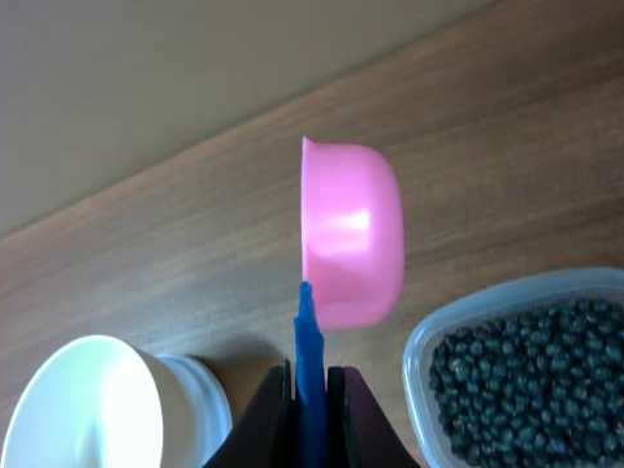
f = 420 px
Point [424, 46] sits 437 millimeters from the camera.
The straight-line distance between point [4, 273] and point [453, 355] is 630 millimeters.
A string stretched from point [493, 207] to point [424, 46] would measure 196 millimeters.
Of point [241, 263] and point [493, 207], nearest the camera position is point [493, 207].
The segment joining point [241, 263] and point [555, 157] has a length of 307 millimeters.
